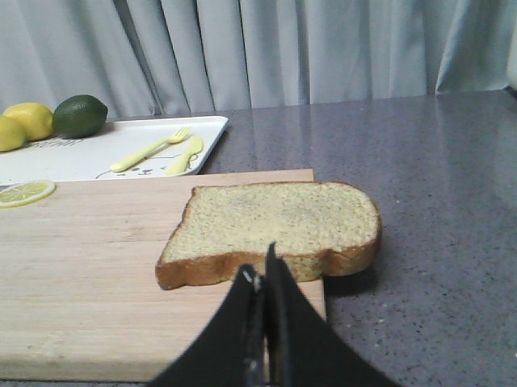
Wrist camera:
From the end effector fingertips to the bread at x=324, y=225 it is 151 millimetres.
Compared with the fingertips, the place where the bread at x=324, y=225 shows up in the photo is higher.
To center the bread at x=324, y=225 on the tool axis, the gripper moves 41 millimetres right and 46 millimetres down.
